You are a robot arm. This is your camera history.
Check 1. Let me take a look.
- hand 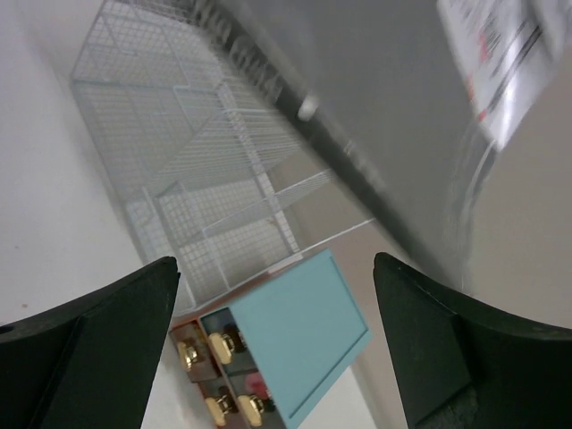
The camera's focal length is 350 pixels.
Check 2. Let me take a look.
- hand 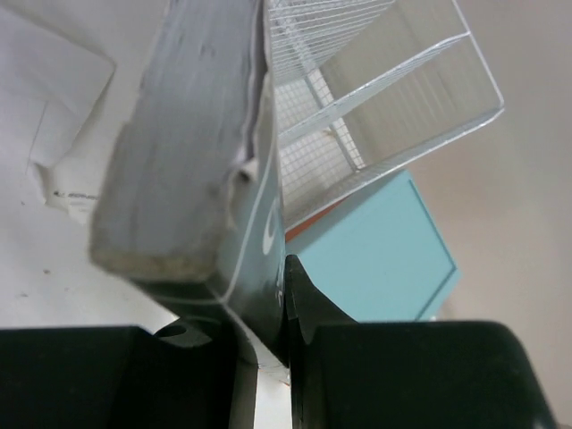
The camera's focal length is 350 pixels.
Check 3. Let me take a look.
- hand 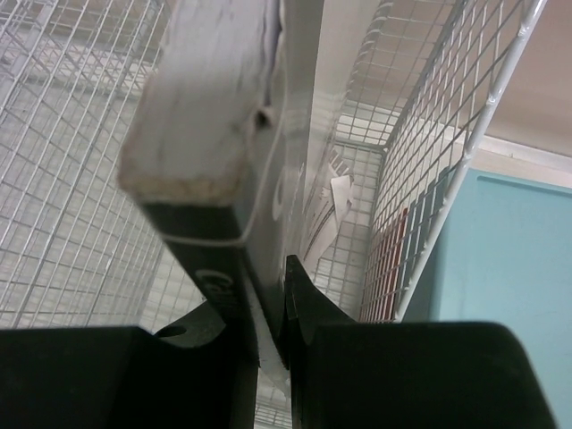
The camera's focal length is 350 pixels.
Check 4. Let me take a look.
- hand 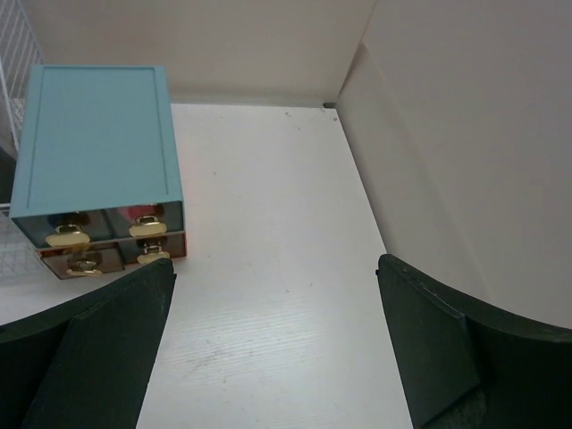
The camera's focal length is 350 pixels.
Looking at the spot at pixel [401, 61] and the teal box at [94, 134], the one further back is the spot at pixel [401, 61].
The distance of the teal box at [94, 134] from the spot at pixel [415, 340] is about 420 mm.
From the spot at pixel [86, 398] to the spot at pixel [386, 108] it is 595 mm.
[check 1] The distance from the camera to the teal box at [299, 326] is 471 mm.
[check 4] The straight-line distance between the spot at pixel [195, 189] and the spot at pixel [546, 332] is 545 mm.
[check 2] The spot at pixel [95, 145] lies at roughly 386 mm from the camera.
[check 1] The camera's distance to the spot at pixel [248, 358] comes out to 407 mm.
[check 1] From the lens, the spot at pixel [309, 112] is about 84 mm away.
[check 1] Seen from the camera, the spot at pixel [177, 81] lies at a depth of 708 mm.
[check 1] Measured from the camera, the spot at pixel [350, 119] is 95 mm away.
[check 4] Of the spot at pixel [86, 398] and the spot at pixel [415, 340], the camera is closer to the spot at pixel [86, 398].
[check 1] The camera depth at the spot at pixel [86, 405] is 82 mm.
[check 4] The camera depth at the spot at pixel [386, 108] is 591 mm.
